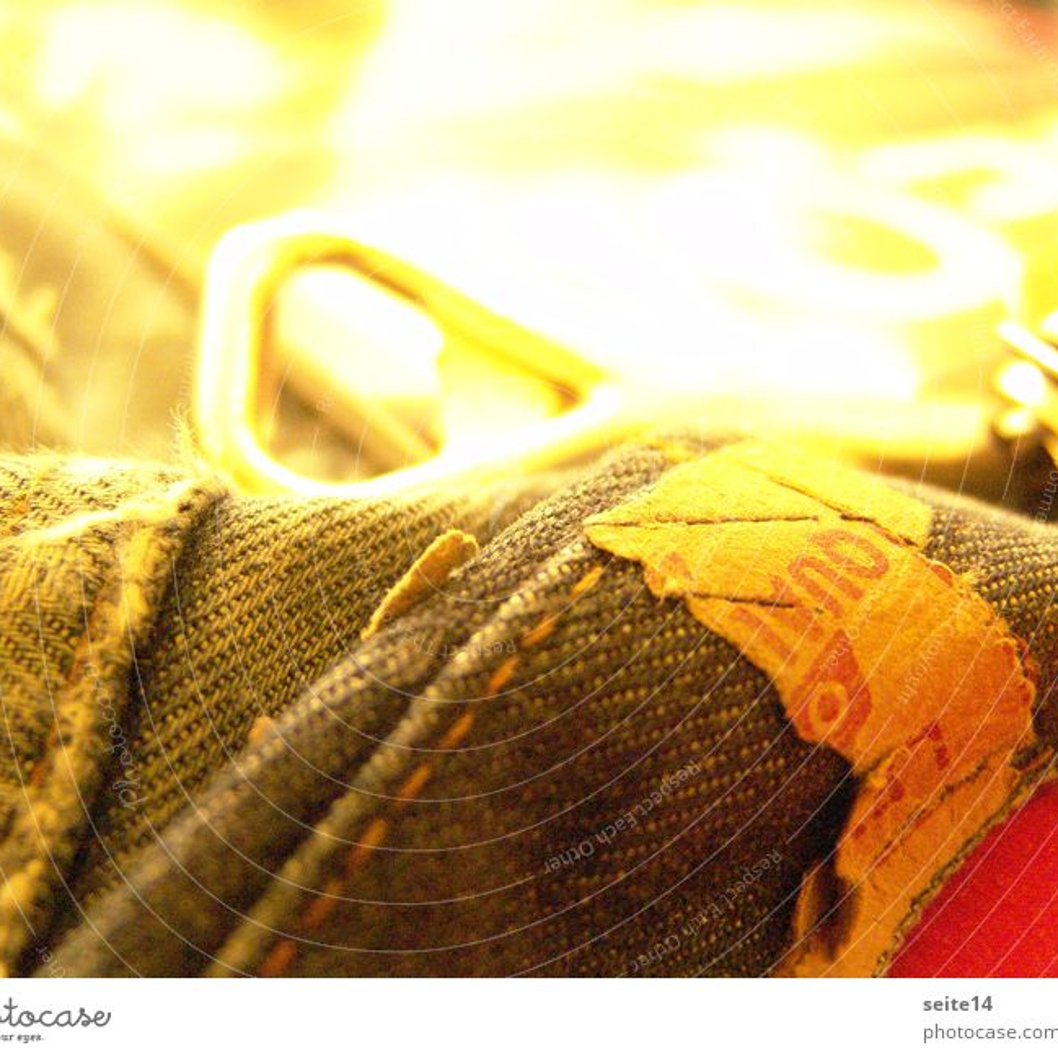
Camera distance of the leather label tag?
114 mm
